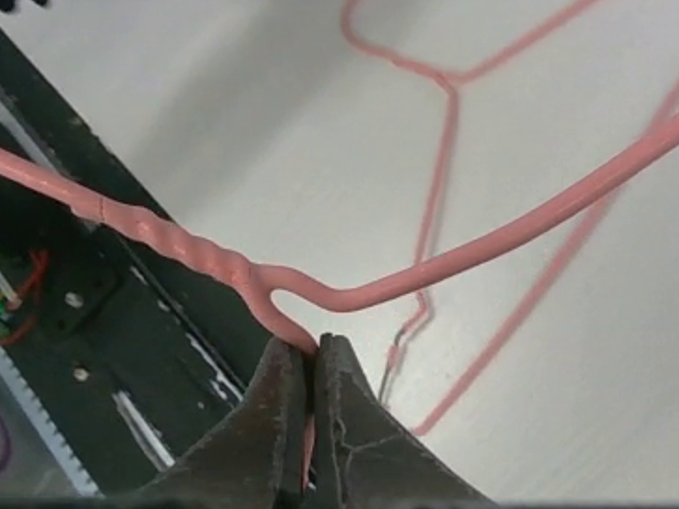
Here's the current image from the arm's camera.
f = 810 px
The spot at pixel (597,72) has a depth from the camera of 49 cm.
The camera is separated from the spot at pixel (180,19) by 61 cm.
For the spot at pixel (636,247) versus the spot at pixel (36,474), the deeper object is the spot at pixel (36,474).
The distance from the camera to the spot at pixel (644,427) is 43 cm.
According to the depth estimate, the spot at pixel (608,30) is 50 cm from the camera.
